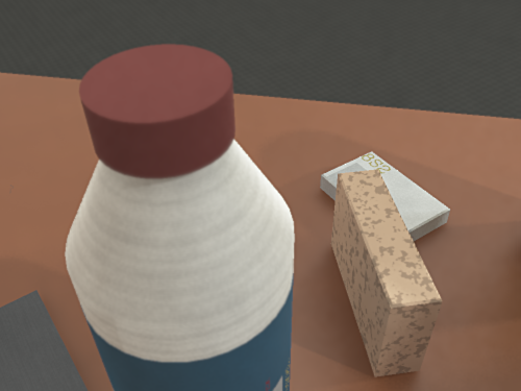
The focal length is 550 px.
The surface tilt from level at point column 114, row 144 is 90 degrees.
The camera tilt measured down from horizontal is 42 degrees.
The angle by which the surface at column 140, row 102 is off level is 0 degrees.
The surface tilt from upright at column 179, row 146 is 0 degrees.
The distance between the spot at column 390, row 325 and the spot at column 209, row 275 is 0.097 meters.
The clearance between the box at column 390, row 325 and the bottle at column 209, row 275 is 0.035 meters.
